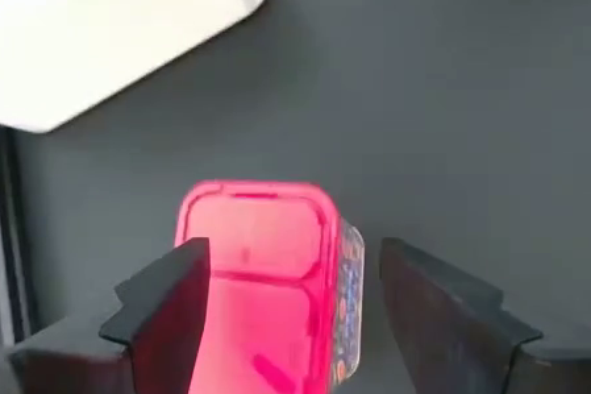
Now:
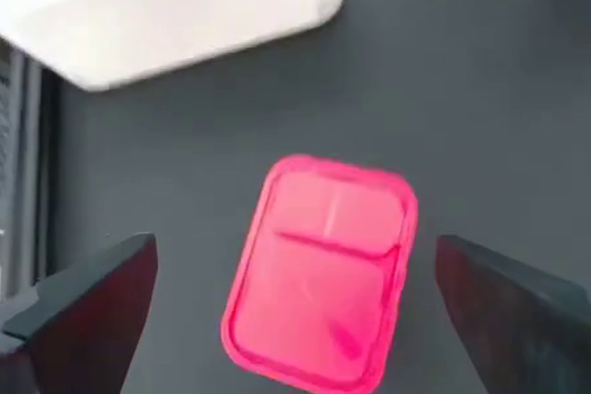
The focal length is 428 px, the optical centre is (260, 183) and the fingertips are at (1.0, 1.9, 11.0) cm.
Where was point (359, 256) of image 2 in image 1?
[281, 281]
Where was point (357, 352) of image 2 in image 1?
[292, 389]
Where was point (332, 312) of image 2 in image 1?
[264, 349]
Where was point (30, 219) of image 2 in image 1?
[2, 274]
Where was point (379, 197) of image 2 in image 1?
[295, 211]
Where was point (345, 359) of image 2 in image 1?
out of view
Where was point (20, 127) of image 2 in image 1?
out of view
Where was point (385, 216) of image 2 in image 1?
[302, 232]
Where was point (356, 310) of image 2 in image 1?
[284, 343]
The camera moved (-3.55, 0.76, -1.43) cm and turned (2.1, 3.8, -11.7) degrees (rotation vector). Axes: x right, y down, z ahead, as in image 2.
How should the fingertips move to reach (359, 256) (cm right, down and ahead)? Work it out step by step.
Match in image 1: (281, 281)
Lens distortion: small
Corrected for the turn = (281, 281) rotated by (-2.1, -3.8, 11.7) degrees = (231, 297)
Shift in x = 231 - 359 = -128 px
Pixels from centre = 231 - 260 = -29 px
Depth = (focal length * move right - pixels from centre * move ahead) / shift = (428 * (-3.55) - (-29) * (-1.43)) / (-128) = (-1519.4 - 41.47) / (-128) = -1560.87 / (-128) = 12.2 cm
Right of the camera = (x - centre x) * depth / focal length = (359 - 260) * 12.2 / 428 = 2.8 cm
Down from the camera = (y - centre y) * depth / focal length = (256 - 183) * 12.2 / 428 = 2.1 cm
Offset = (right, down, depth) - fingertips = (2.8, 2.1, 12.2) - (1.0, 1.9, 11.0) = (1.8, 0.2, 1.2) cm
Would closing now pinch that exact spot? maybe
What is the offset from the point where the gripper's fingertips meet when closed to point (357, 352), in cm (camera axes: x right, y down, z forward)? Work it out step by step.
Match in image 1: (292, 389)
Lens distortion: small
Corrected for the turn = (292, 389) rotated by (-2.1, -3.8, 11.7) degrees = (219, 408)
Shift in x = 219 - 357 = -138 px
Pixels from centre = 219 - 260 = -41 px
Depth = (focal length * move right - pixels from centre * move ahead) / shift = (428 * (-3.55) - (-41) * (-1.43)) / (-138) = (-1519.4 - 58.63) / (-138) = -1578.03 / (-138) = 11.4 cm
Right of the camera = (x - centre x) * depth / focal length = (357 - 260) * 11.4 / 428 = 2.6 cm
Down from the camera = (y - centre y) * depth / focal length = (352 - 183) * 11.4 / 428 = 4.5 cm
Offset = (right, down, depth) - fingertips = (2.6, 4.5, 11.4) - (1.0, 1.9, 11.0) = (1.6, 2.6, 0.4) cm
Would closing now pinch that exact spot? no
